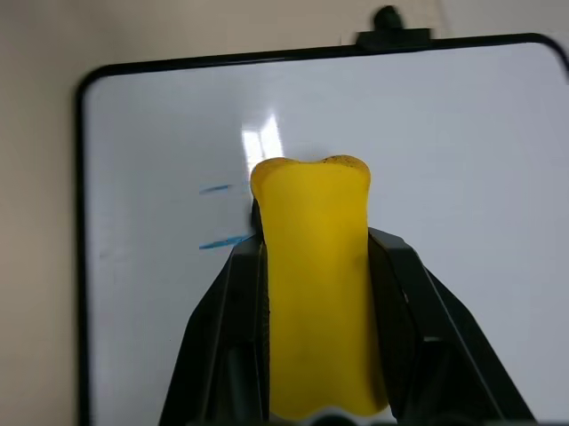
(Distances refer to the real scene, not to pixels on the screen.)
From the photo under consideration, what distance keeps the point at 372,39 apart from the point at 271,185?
3.49 inches

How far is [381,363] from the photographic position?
0.258 ft

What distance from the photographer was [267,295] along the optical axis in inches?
3.10

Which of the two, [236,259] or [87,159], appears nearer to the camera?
[236,259]

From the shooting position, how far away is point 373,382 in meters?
0.079

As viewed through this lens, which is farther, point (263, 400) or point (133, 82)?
point (133, 82)

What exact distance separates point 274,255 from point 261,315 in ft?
0.081

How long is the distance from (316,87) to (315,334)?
95 millimetres

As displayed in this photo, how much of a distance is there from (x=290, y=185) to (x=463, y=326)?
0.052 metres

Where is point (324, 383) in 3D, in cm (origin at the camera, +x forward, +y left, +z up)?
(7.8, -1.0, -3.8)

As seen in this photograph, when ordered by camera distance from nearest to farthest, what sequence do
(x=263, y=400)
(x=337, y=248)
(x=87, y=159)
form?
(x=263, y=400), (x=337, y=248), (x=87, y=159)

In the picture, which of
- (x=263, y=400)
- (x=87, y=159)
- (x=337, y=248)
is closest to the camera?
(x=263, y=400)

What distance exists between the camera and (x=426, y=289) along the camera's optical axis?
0.224 feet

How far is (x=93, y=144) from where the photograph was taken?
0.122 metres

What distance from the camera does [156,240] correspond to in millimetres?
115

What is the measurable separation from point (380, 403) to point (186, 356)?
4.7 cm

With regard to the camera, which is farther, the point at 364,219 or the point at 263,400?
the point at 364,219

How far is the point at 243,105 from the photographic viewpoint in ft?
0.431

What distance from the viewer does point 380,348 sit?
0.260 feet

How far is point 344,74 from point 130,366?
0.129m

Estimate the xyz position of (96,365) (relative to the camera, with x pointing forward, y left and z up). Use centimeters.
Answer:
(10.6, 5.6, -4.7)

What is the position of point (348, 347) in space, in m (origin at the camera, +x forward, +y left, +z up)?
(0.080, -0.016, -0.031)

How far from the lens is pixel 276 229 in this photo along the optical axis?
0.091m
